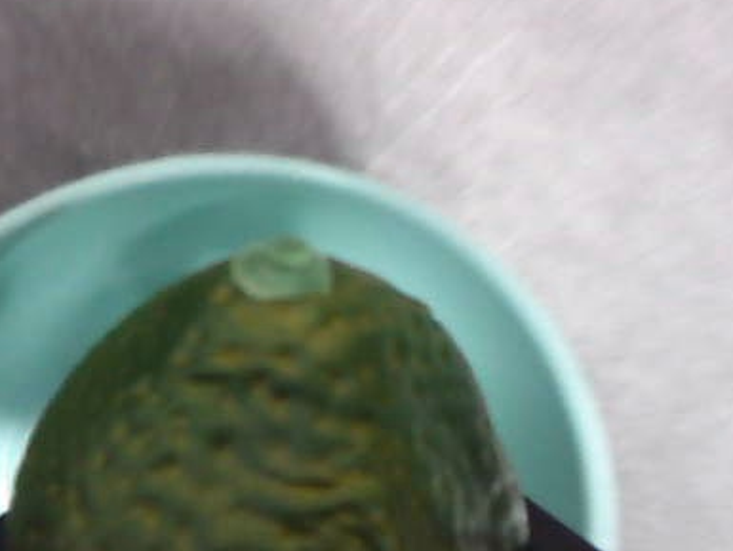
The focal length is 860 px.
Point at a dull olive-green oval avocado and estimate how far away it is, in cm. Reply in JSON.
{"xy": [269, 510], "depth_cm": 7.0}
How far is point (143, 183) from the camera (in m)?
0.139
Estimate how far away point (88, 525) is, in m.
0.074
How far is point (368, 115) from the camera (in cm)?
18.3
